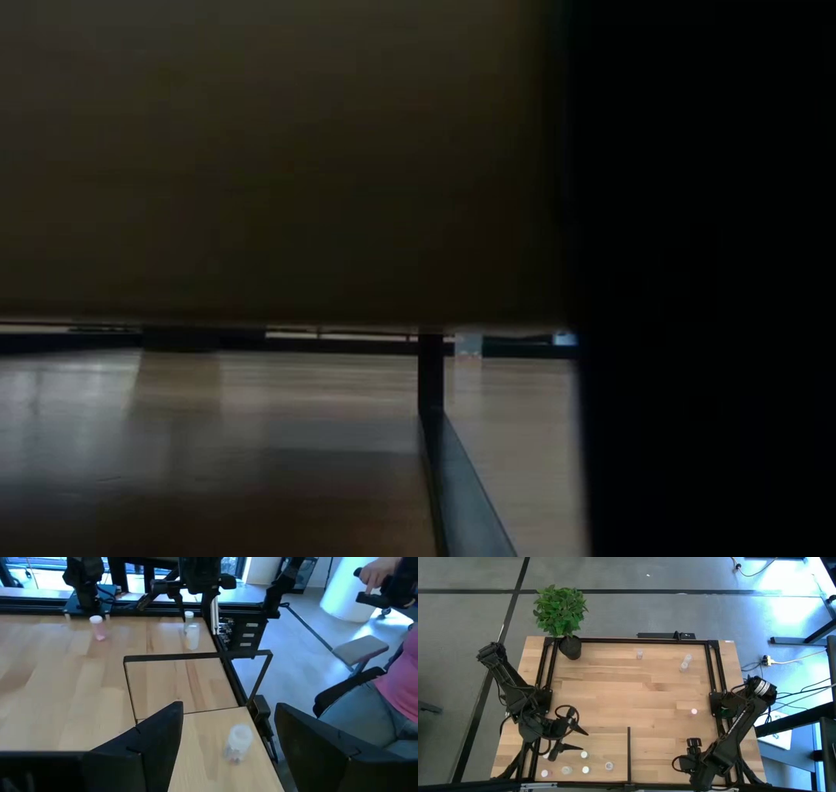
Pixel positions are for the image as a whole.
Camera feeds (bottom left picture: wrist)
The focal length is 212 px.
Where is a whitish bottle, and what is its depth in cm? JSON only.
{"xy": [238, 742], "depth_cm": 28.3}
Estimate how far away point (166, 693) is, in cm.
46.0
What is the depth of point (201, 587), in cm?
42.7
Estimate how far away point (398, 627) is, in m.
2.741
